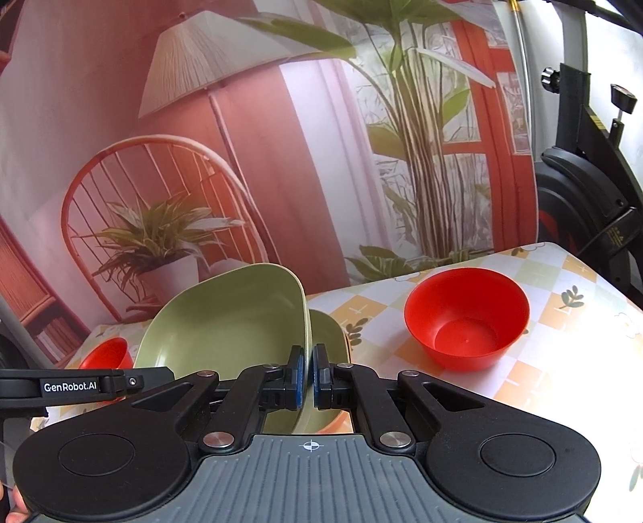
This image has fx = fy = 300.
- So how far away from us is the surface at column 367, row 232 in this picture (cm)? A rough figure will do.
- Looks like 50cm.
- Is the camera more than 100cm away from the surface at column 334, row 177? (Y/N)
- N
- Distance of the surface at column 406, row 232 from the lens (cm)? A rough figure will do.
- I'd say 50cm.
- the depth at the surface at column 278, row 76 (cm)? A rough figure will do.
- Its depth is about 36cm.
